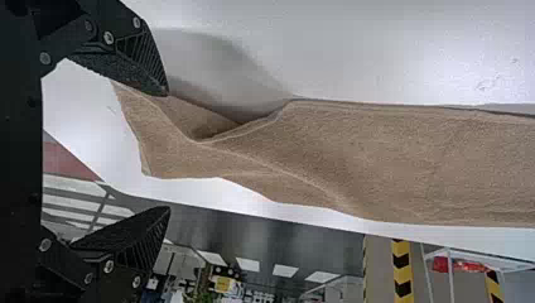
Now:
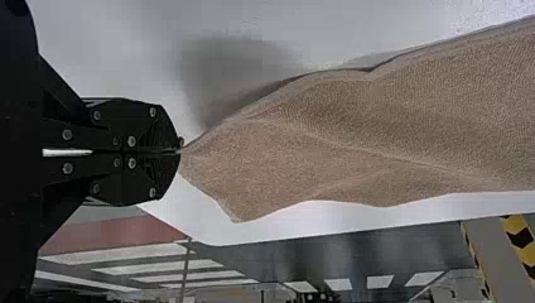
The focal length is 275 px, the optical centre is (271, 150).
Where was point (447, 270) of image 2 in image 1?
[343, 275]
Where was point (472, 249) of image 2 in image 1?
[365, 261]
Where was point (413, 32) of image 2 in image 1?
[309, 74]
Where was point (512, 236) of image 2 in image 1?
[395, 258]
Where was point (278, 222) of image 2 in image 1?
[188, 189]
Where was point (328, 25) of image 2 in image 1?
[246, 45]
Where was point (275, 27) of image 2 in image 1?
[204, 30]
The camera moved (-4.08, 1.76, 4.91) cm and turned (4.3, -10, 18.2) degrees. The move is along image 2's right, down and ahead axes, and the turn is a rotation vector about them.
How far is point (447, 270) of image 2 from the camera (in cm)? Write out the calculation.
Match in image 1: (343, 275)
Lens distortion: small
With the camera's turn undone = (343, 275) rotated by (-4.3, 10, -18.2) degrees = (445, 271)
Disparity in x = 445 - 447 = -2 px, too small to triangulate
Depth by eye ≈ 540.4 cm
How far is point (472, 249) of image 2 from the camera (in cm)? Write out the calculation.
Match in image 1: (365, 261)
Lens distortion: small
With the camera's turn undone = (365, 261) rotated by (-4.3, 10, -18.2) degrees = (465, 249)
Disparity in x = 465 - 472 = -7 px, too small to triangulate
Depth by eye ≈ 234.5 cm
